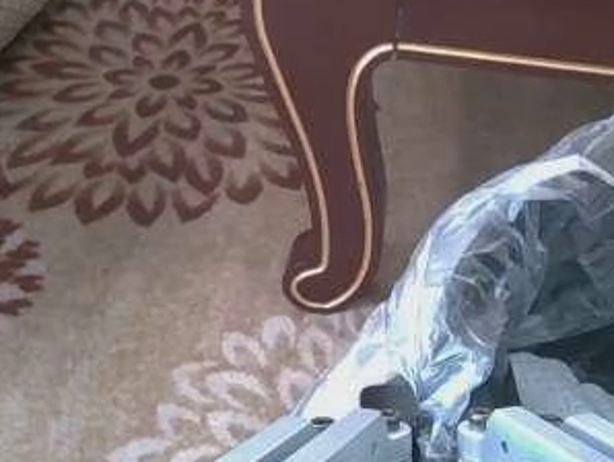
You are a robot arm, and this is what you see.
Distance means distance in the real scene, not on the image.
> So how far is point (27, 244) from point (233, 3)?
581 mm
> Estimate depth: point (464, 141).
1057 mm
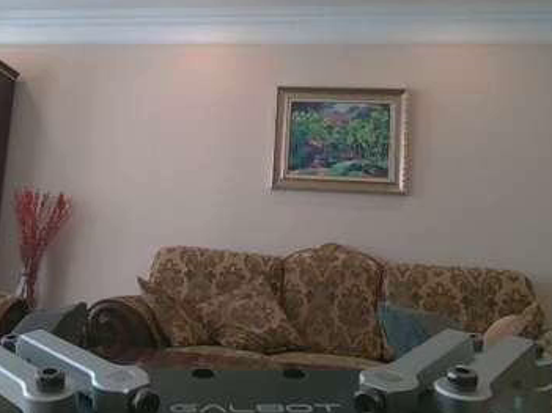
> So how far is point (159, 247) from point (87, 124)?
952 mm
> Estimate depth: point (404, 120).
3729 mm
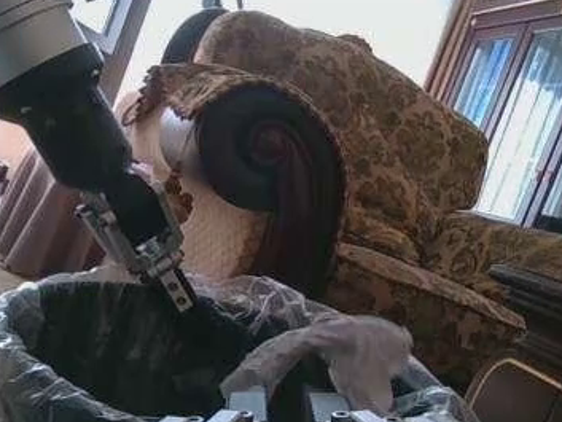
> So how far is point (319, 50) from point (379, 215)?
484 mm
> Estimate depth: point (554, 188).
3020 mm
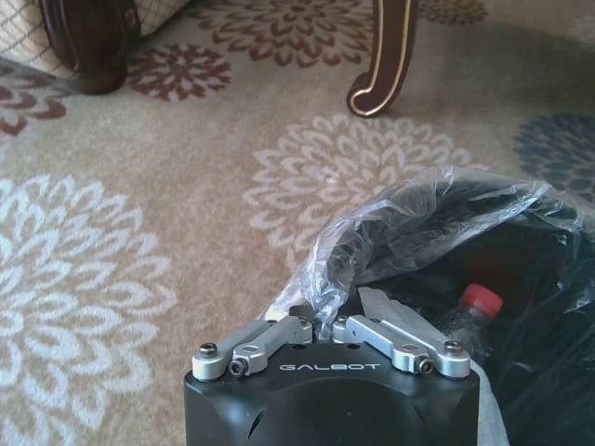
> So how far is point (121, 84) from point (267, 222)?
445 mm
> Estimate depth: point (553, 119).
794 mm
